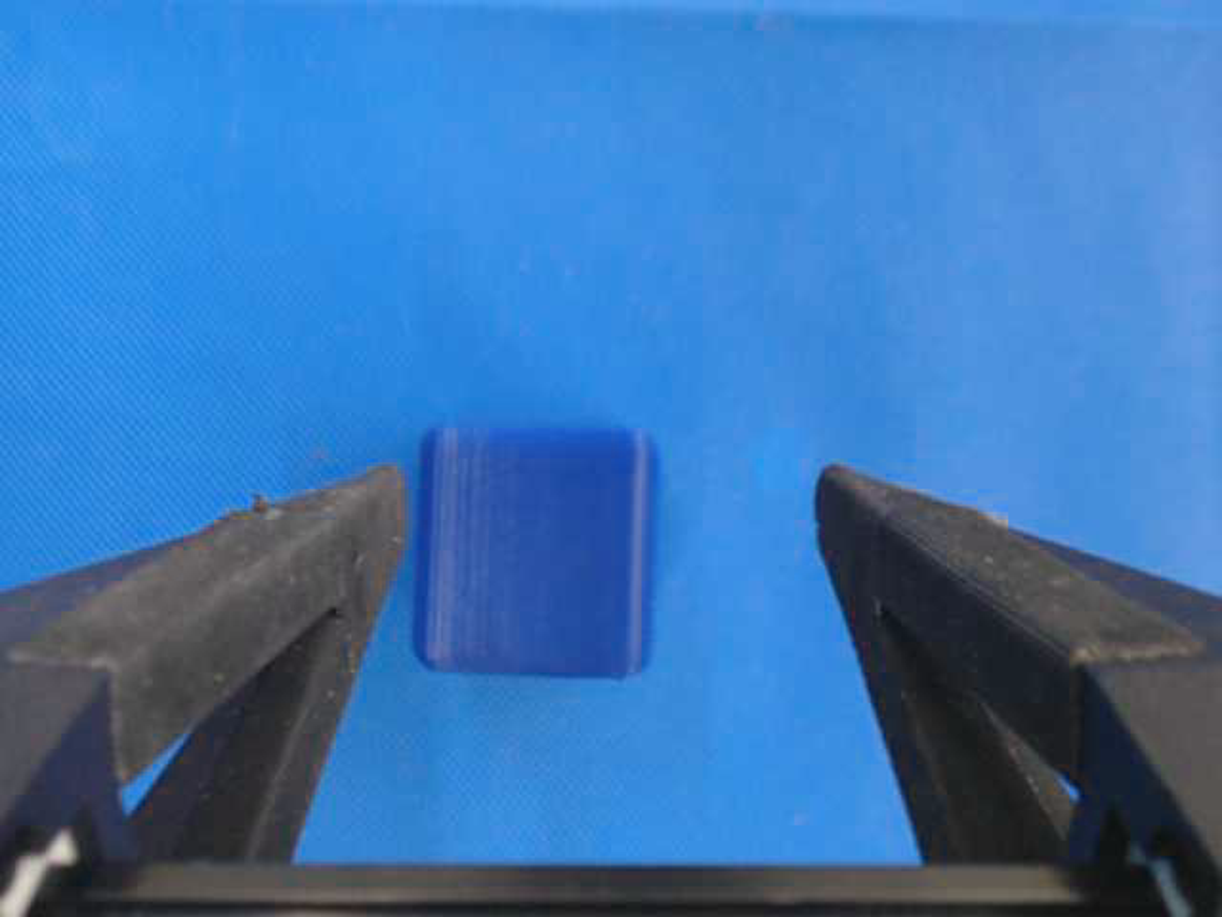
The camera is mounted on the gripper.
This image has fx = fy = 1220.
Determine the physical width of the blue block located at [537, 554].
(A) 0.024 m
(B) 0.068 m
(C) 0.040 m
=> C
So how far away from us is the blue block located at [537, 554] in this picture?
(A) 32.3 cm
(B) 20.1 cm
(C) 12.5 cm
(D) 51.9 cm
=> B
